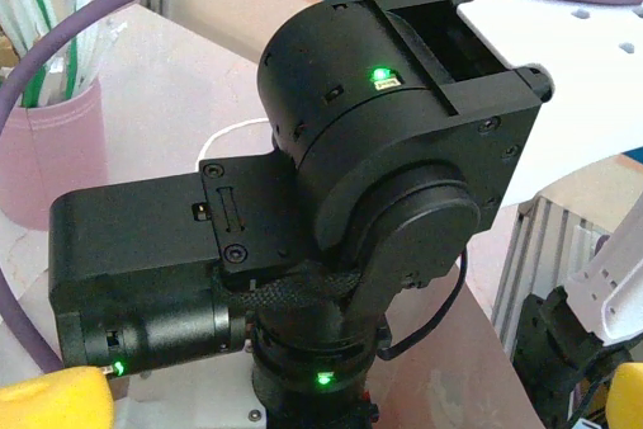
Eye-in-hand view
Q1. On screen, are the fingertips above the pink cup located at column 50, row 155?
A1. No.

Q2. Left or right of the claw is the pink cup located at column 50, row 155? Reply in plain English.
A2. To reach the pink cup located at column 50, row 155, the hand has to go left.

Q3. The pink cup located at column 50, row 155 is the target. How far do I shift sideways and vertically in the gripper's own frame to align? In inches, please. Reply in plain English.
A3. Aligning the claw with the pink cup located at column 50, row 155 in the gripper's frame takes 10.7 in to the left and 3.1 in down.

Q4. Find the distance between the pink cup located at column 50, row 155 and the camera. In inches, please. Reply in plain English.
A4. As far as I can tell, the pink cup located at column 50, row 155 is 17.3 in from the camera.

